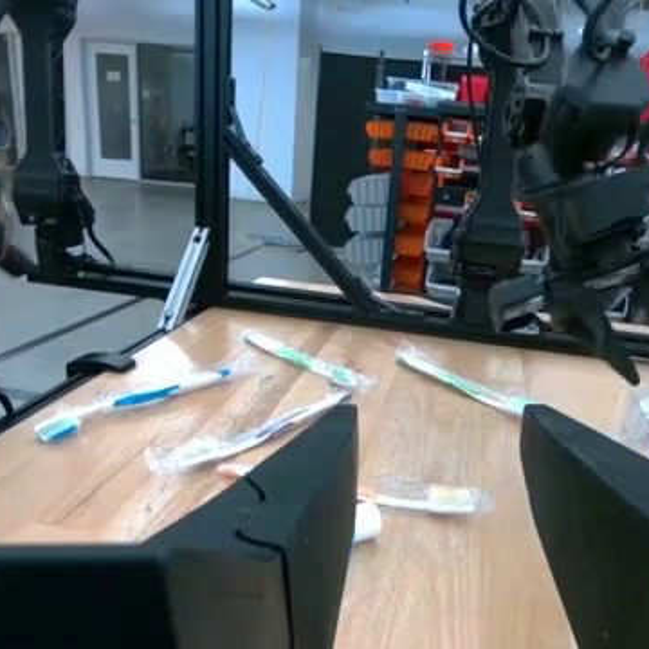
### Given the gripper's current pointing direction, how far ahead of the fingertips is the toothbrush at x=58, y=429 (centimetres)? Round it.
About 29 cm, forward only.

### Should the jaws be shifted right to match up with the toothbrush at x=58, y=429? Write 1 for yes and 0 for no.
0

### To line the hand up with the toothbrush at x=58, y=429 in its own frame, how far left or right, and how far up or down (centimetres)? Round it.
Move 26 cm to the left and 17 cm down.

